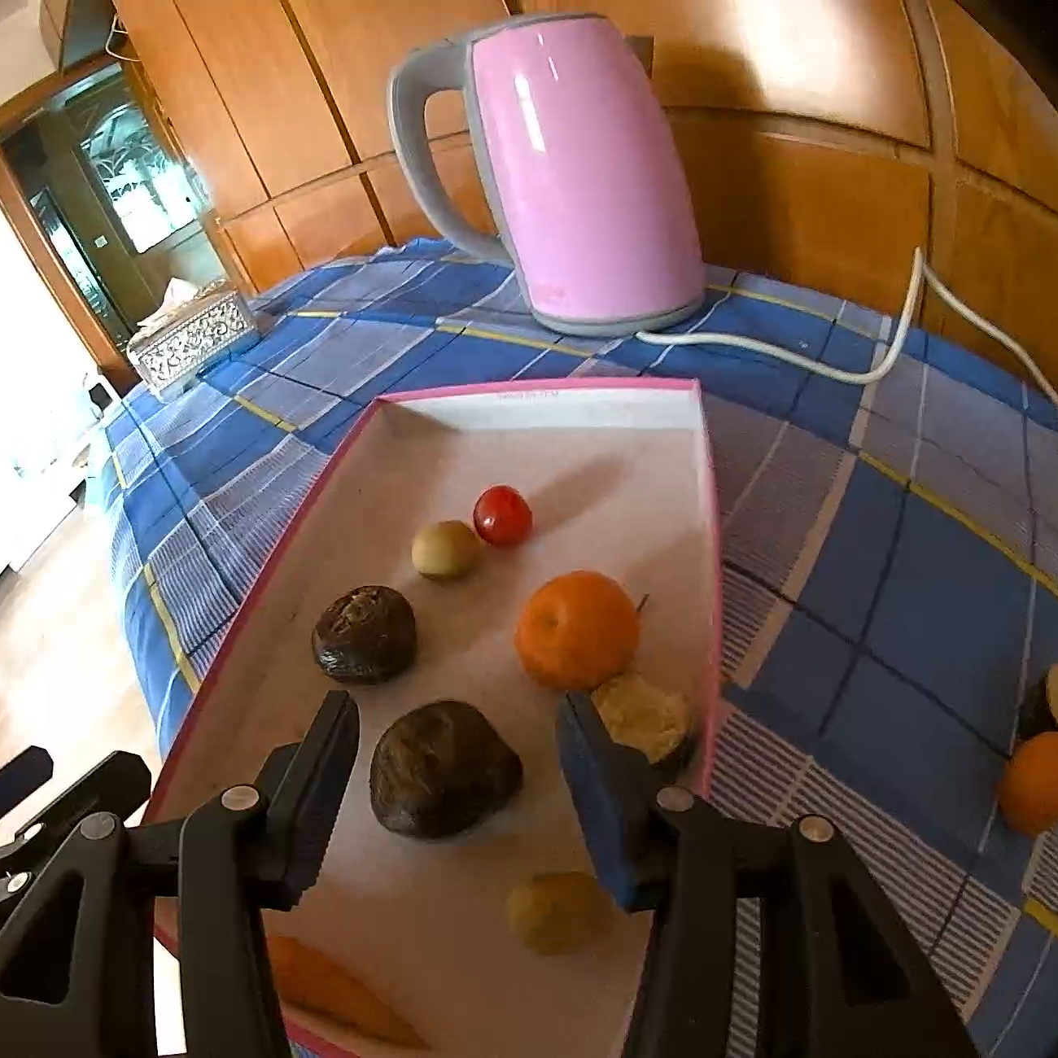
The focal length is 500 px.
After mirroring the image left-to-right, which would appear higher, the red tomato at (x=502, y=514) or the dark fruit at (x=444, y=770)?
the red tomato

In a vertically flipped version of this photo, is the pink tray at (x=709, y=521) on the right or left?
right

